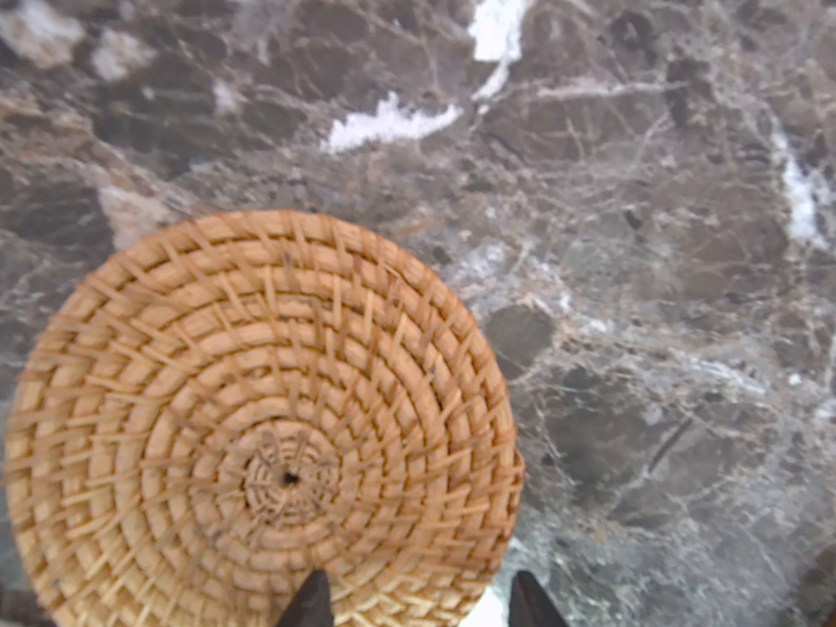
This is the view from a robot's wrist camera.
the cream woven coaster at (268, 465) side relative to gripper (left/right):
left
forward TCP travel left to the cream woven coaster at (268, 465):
1 cm
